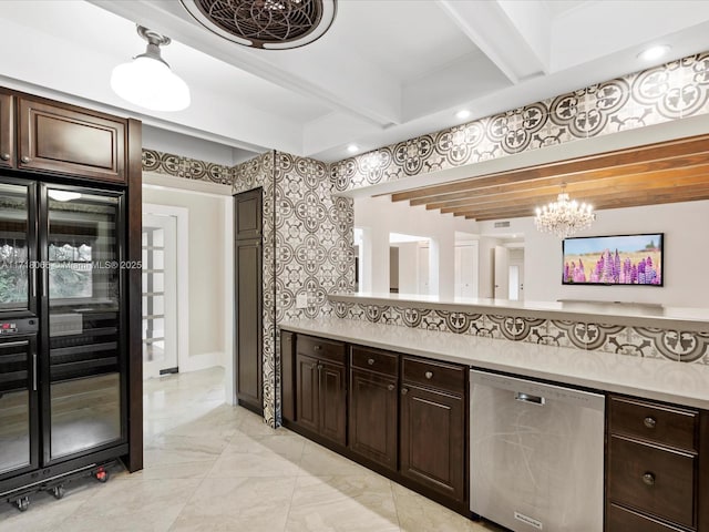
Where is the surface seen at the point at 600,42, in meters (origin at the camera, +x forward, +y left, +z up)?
(1.71, -1.14, 1.03)

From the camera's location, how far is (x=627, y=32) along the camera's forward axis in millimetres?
1636

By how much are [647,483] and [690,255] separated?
5416 millimetres

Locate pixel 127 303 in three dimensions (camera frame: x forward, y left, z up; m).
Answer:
(2.41, 1.47, -0.24)

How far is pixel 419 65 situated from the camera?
7.63 ft

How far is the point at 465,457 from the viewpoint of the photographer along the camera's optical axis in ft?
6.54

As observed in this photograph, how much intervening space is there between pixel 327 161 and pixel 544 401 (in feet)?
8.64

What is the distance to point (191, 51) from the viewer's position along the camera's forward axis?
2.16m

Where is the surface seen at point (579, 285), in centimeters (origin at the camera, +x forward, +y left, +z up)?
(630, -384, -33)

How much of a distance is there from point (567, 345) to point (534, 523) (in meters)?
0.97

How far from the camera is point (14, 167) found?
1.99m

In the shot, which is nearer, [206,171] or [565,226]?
[206,171]

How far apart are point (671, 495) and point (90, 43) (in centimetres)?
355

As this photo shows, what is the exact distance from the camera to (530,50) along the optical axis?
1.67 m

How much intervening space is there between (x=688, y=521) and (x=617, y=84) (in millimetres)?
1956

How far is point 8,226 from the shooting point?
2055 mm

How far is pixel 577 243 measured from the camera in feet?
20.9

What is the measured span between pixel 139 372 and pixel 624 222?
22.5 ft

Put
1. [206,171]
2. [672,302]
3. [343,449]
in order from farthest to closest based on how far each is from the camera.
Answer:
[672,302] > [206,171] > [343,449]

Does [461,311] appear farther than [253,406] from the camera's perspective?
No

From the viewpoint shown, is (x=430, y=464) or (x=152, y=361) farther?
(x=152, y=361)

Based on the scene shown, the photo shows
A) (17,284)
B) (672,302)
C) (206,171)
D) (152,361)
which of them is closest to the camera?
(17,284)

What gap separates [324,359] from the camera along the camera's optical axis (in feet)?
9.07
